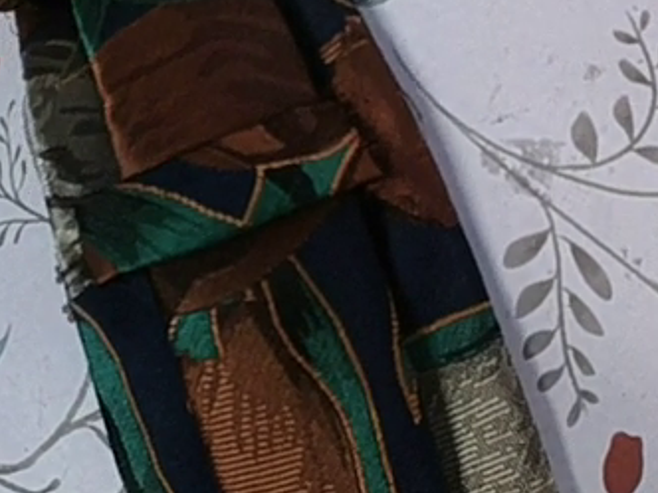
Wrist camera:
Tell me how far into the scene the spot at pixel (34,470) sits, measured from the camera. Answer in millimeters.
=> Around 110 mm.
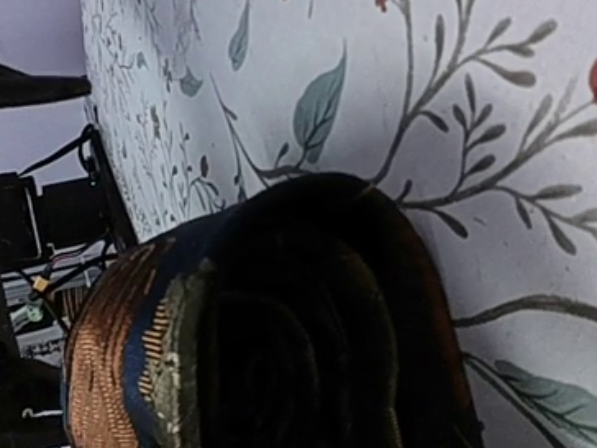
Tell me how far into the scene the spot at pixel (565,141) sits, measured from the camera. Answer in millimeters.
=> Around 62 mm.
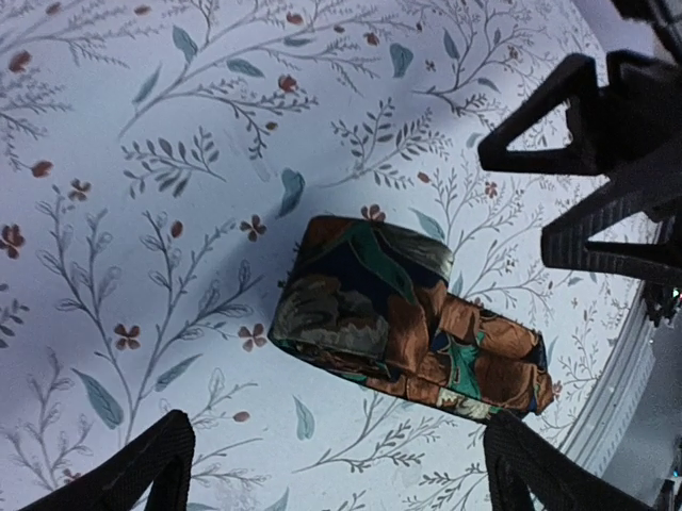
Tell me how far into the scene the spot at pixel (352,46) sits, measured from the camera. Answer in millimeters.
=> Around 216 mm.
